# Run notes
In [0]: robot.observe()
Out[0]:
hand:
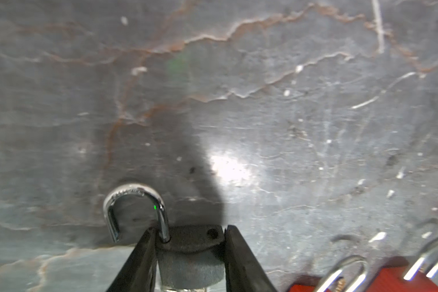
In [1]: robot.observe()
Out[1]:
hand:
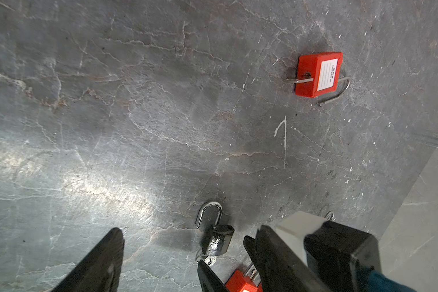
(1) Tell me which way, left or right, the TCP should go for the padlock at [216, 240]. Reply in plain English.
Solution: For alignment with the padlock at [216, 240], the direction of travel is right.
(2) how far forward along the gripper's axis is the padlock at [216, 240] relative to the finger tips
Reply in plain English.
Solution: The along-axis distance from the fingertips to the padlock at [216, 240] works out to 77 millimetres.
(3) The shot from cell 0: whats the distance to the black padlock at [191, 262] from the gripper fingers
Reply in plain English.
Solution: From the end effector fingertips to the black padlock at [191, 262] it is 9 millimetres.
